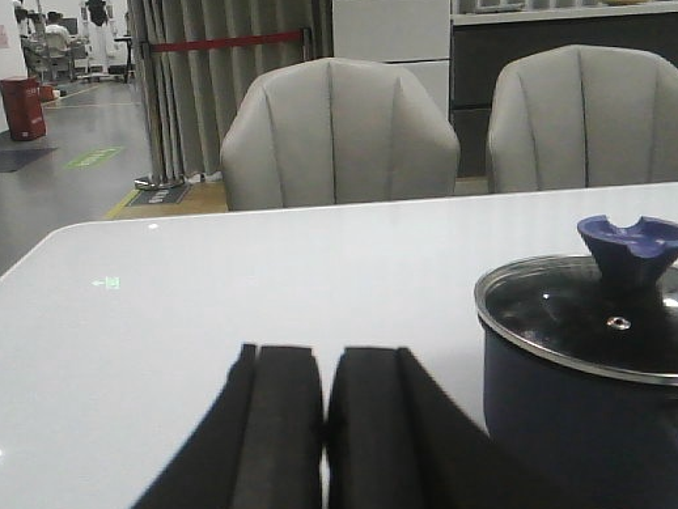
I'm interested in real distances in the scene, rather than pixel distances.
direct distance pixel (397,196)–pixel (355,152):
0.13 meters
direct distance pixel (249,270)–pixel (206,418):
0.62 meters
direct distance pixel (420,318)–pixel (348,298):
0.08 meters
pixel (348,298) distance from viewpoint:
0.62 meters
